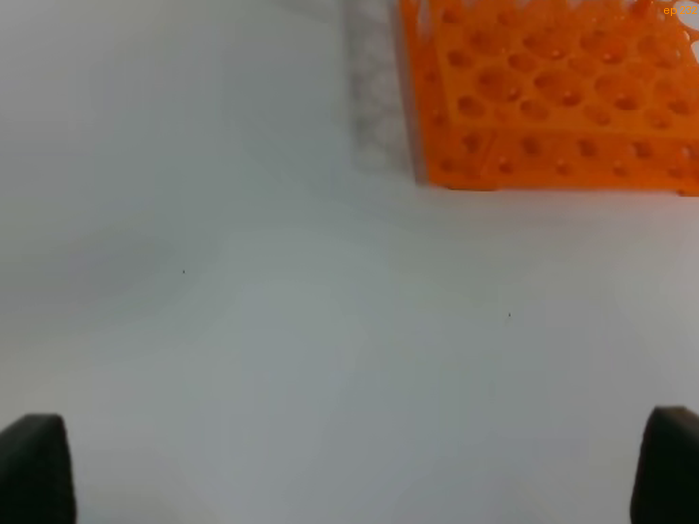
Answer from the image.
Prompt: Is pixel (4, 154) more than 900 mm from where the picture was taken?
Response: No.

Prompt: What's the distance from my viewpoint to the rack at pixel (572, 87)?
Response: About 483 mm.

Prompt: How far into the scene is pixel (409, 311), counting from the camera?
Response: About 441 mm.

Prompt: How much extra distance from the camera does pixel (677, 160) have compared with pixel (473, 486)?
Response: About 126 mm.

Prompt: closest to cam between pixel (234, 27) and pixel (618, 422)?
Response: Pixel (618, 422).

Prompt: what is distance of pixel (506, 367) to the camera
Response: About 433 mm.

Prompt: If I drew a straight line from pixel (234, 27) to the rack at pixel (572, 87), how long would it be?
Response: About 216 mm.

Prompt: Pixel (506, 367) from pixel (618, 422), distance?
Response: About 62 mm.

